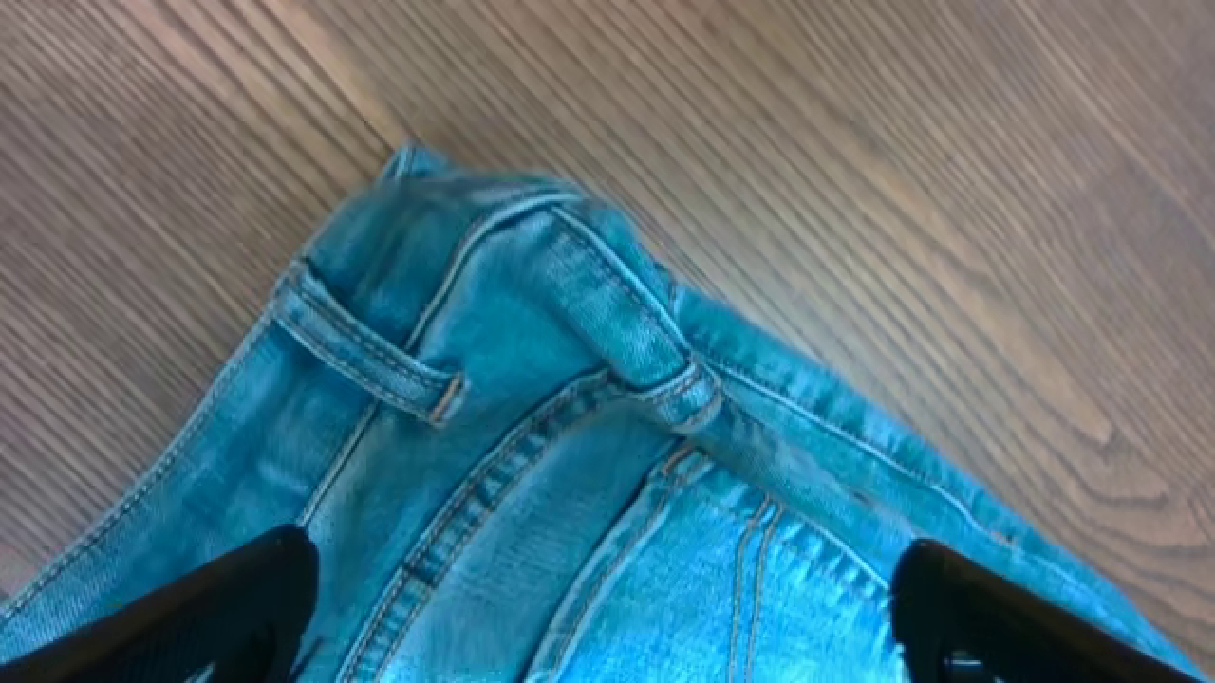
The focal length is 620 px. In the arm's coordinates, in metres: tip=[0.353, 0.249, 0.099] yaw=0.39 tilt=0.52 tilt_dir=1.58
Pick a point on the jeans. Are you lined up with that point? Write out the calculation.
Jeans: at (604, 499)
Spot straight below the gripper: (539, 456)
Offset right in the picture: about 0.022 m
Offset up in the picture: about -0.015 m
Picture right, in the arm's axes = (cos(yaw), sin(yaw)) = (cos(0.39), sin(0.39)) = (0.925, 0.380)
Picture up, in the arm's axes = (-sin(yaw), cos(yaw)) = (-0.380, 0.925)
Move = offset right * picture right + offset up * picture up = 0.022 * (0.925, 0.380) + (-0.015) * (-0.380, 0.925) = (0.026, -0.006) m
Target = tip + move = (0.353, 0.249) + (0.026, -0.006) = (0.379, 0.243) m
Length of the move = sqrt(0.026^2 + (-0.006)^2) = 0.027 m
Lined up (within 0.02 m)? 0.027 >= 0.02, so no
